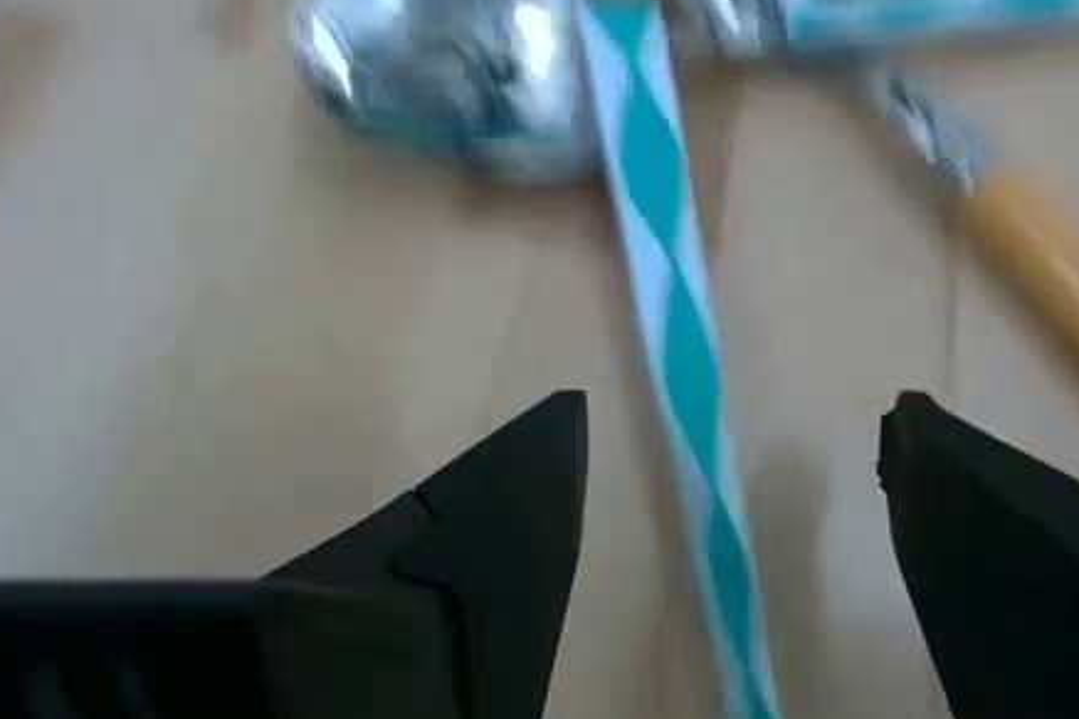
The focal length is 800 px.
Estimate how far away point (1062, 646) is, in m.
0.067
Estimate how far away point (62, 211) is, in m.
0.131
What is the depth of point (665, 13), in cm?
16.1
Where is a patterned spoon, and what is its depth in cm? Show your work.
Pixel: (662, 287)
Edge pixels: (649, 371), (717, 359)
Span in pixels = sqrt((717 - 649)**2 + (371 - 359)**2) = 69 px
True span ~ 1.0 cm
Distance = focal length * true span / span in pixels = 800 * 1.0 / 69 = 11.6 cm
